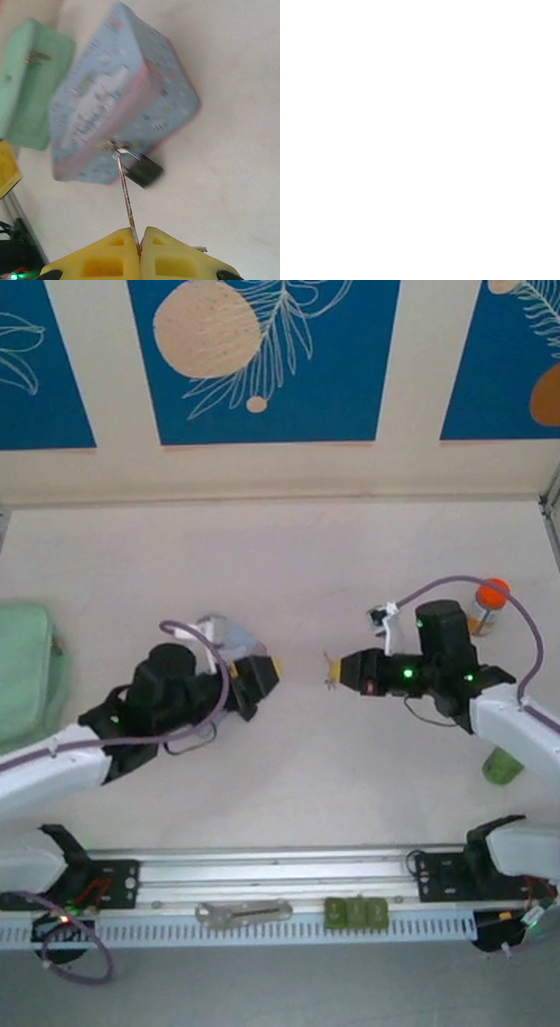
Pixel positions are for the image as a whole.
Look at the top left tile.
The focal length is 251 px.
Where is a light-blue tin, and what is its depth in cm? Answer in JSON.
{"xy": [118, 95], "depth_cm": 22.3}
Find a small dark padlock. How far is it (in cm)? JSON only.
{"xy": [144, 171], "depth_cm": 25.9}
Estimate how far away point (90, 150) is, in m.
0.250
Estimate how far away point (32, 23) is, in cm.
47.0
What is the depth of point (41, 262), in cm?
44.6
